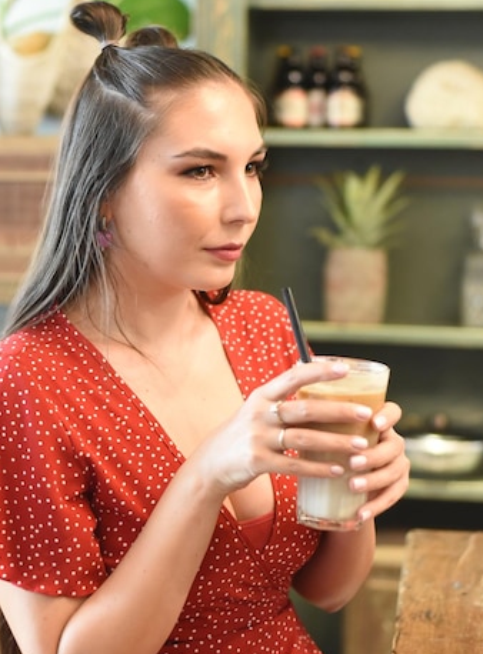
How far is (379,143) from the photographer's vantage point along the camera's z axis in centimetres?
310

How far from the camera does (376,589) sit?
303cm

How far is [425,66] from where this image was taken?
11.0ft

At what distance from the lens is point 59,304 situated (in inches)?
60.0

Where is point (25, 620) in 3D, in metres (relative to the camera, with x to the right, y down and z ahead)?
(-0.23, 0.32, 1.35)

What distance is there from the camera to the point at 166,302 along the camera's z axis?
1544mm

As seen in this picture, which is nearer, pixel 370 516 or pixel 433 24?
pixel 370 516

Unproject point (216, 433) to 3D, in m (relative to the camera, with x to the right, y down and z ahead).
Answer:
(-0.03, 0.11, 1.27)

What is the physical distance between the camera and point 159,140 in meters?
1.43

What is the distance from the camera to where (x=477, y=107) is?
314 centimetres

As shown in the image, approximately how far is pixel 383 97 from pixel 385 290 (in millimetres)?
534

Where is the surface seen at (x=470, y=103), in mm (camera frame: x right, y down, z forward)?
(574, -560, 3135)

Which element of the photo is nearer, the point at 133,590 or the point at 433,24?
the point at 133,590

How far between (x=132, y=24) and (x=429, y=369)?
122cm

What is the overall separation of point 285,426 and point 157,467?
28 centimetres

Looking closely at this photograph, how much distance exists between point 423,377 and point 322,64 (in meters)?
0.89

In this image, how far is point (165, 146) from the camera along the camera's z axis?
1.43 meters

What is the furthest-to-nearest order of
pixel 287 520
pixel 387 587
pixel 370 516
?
pixel 387 587 > pixel 287 520 > pixel 370 516

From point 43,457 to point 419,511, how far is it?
2198 millimetres

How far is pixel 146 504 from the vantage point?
142 centimetres

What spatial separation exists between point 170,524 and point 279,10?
2.31m

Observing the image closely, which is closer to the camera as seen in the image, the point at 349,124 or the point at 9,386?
the point at 9,386

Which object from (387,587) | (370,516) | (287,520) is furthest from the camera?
(387,587)
